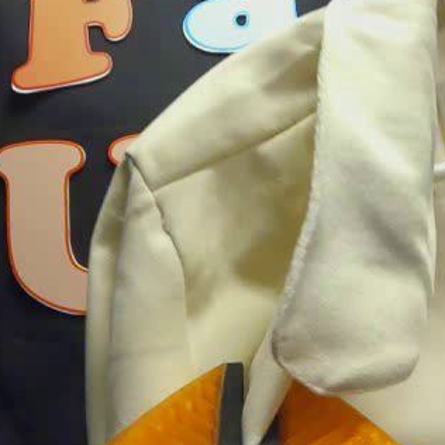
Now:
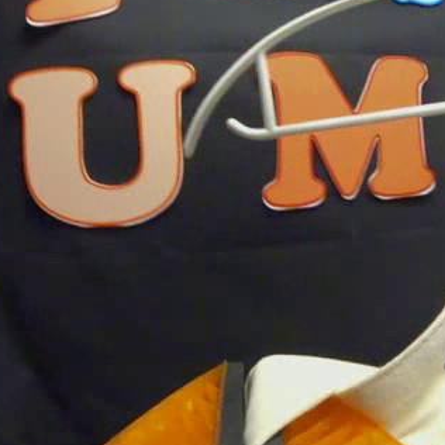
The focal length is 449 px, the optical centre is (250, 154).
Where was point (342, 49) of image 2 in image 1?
hidden
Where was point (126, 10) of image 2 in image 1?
[117, 75]
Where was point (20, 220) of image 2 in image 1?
[4, 302]
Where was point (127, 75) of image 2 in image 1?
[117, 148]
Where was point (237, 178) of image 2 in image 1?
hidden
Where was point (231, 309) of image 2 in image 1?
hidden
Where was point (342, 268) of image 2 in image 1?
hidden
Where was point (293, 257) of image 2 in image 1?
hidden
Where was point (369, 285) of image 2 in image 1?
hidden
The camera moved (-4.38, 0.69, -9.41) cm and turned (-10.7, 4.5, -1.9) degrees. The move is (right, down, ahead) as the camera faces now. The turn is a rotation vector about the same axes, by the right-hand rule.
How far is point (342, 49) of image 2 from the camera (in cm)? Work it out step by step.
Match in image 1: hidden, so can't triangulate
Depth: about 78.3 cm
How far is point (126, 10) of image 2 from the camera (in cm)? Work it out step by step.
Match in image 1: (117, 75)
Lens distortion: too large to triangulate
Depth: about 74.9 cm
